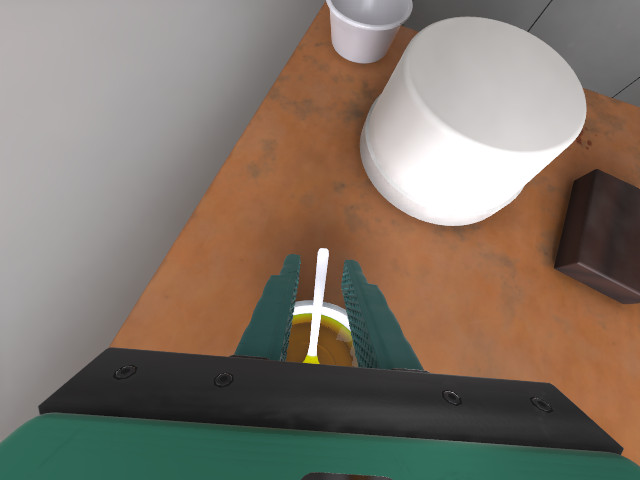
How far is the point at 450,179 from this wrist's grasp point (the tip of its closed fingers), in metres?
0.156

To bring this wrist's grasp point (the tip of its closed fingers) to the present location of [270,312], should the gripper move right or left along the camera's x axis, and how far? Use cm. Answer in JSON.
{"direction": "left", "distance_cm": 2.3}

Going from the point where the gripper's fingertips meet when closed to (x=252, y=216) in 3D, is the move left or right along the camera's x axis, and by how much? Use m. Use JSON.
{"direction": "left", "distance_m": 0.078}

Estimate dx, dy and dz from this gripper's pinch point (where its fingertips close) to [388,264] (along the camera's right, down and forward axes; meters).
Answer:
(0.075, 0.002, 0.082)

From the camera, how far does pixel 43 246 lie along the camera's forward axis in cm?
31.4

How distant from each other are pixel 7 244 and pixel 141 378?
1.197ft

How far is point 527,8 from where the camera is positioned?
86.9 cm

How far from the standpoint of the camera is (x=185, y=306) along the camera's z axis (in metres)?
0.258

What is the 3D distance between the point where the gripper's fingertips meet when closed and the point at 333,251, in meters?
0.085

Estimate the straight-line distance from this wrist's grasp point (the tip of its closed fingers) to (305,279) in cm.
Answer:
7.4

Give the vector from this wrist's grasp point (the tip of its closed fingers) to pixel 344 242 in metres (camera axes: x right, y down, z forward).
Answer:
(0.027, -0.022, 0.087)

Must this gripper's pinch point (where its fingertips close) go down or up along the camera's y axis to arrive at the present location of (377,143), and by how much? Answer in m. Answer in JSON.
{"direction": "up", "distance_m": 0.134}

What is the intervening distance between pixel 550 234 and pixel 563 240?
0.55 inches

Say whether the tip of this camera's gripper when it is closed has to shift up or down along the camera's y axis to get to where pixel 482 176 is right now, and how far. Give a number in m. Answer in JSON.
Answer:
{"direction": "up", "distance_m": 0.083}

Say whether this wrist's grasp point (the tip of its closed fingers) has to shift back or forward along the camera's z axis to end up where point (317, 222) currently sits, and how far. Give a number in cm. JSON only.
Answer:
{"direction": "forward", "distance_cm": 9.2}

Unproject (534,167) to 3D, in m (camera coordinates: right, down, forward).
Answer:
(0.191, -0.065, 0.232)

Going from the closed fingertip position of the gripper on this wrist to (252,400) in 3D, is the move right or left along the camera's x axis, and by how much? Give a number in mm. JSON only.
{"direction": "left", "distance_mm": 17}

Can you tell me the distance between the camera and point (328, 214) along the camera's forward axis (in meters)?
0.304

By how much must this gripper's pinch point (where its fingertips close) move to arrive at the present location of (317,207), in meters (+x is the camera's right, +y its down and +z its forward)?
(-0.004, -0.063, 0.099)

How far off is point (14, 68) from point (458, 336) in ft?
1.614
